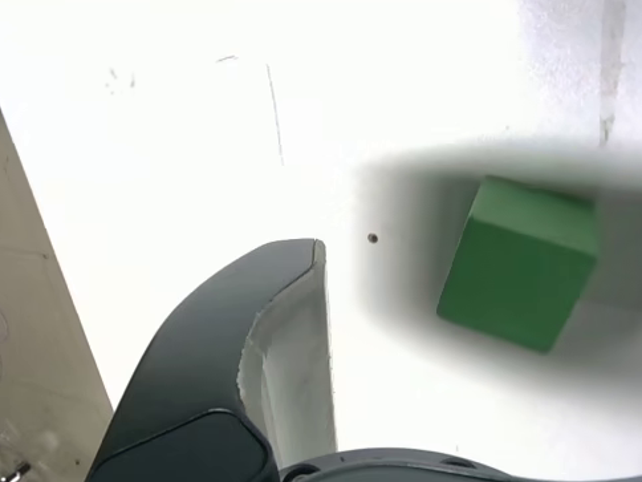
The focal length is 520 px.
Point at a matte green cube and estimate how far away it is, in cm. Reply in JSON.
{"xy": [517, 262], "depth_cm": 16.1}
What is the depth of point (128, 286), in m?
0.30
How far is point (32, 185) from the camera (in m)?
0.29
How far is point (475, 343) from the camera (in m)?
0.23
